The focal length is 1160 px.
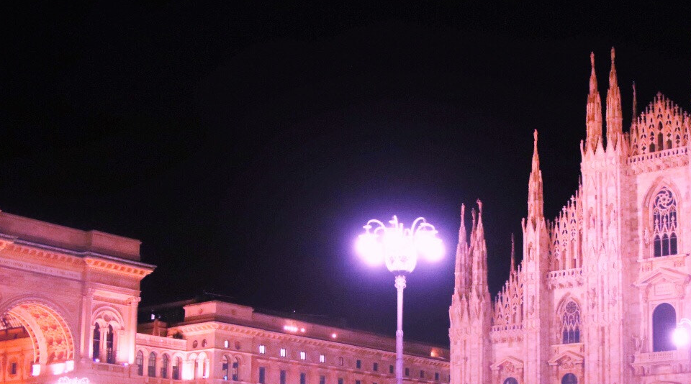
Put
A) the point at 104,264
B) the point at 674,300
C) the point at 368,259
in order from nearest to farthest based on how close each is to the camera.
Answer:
the point at 368,259 → the point at 674,300 → the point at 104,264

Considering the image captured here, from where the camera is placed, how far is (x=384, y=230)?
32.4 m

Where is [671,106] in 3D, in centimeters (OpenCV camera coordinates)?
(1888, -496, 6618)

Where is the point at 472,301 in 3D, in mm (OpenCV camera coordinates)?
(7702, 6651, 69784)

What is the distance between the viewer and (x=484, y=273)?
231ft

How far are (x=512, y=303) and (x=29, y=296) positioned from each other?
28.9 meters

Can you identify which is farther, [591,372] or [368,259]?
[591,372]

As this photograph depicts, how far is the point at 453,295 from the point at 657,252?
43.0 ft

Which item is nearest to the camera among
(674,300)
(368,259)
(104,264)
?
(368,259)

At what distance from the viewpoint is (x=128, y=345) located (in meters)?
75.5

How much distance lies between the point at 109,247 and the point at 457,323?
22803mm

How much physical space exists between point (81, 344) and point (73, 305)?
2600 mm

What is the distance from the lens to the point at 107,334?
7480 cm

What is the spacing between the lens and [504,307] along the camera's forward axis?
69479 millimetres

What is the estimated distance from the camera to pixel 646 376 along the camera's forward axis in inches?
2480

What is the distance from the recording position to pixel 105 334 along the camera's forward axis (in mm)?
74615

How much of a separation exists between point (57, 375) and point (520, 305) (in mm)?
28741

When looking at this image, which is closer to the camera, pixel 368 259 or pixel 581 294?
pixel 368 259

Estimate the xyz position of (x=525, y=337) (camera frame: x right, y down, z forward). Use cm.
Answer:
(1057, 858, 6743)

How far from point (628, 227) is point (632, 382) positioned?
29.2ft

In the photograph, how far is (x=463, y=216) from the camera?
71.7 metres

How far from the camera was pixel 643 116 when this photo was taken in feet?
220

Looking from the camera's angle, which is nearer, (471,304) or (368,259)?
(368,259)
